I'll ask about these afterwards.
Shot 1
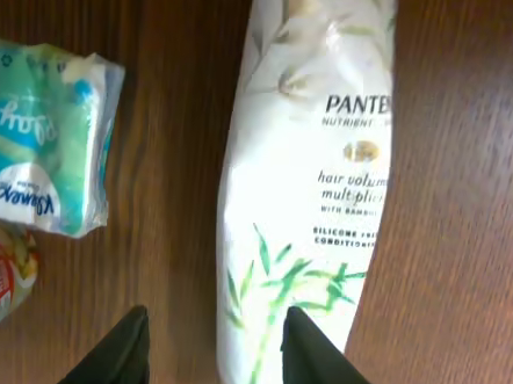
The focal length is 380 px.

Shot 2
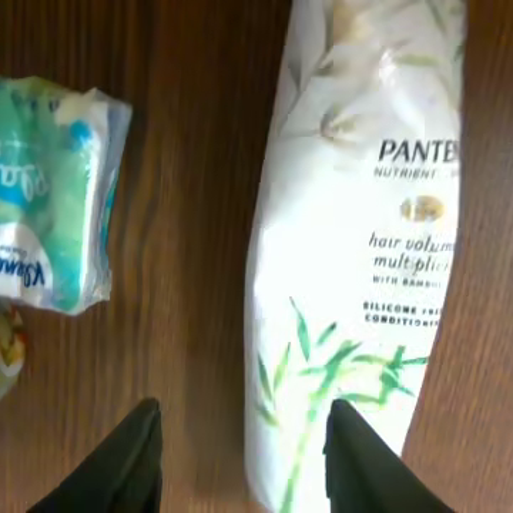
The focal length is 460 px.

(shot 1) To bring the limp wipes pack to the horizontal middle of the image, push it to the right.
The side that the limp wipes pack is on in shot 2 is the left.
